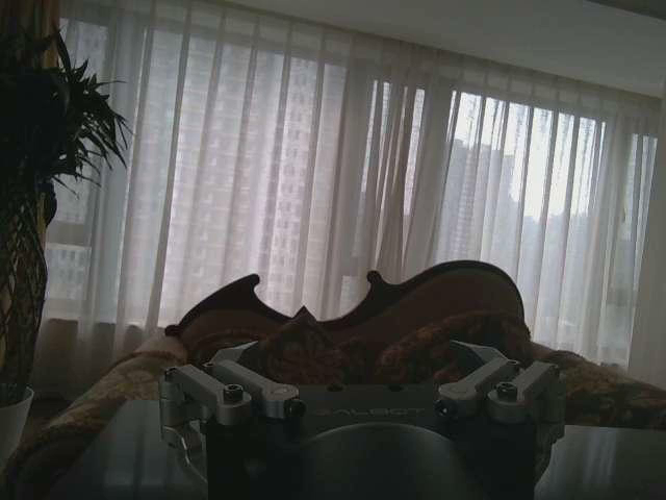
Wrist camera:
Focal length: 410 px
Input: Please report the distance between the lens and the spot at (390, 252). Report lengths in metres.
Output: 2.509 metres.
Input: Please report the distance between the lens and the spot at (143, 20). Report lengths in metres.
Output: 2.238 metres.
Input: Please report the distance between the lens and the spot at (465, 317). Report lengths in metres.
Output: 1.737 metres.
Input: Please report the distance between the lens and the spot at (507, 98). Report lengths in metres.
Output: 2.654 metres.
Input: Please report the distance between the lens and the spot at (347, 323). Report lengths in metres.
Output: 1.868 metres.
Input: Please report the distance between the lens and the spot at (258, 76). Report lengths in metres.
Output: 2.342 metres.
